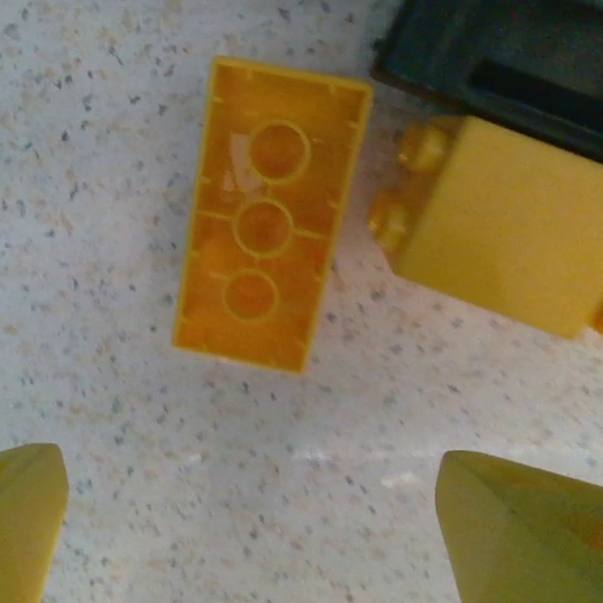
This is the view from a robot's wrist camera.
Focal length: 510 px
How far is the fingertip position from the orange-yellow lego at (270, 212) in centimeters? 5.4
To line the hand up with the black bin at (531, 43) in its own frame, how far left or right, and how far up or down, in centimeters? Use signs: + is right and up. (4.3, 7.1)
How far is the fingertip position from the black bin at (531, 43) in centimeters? 8.6
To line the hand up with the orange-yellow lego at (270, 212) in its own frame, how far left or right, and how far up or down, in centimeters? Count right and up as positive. (0.4, 3.7)
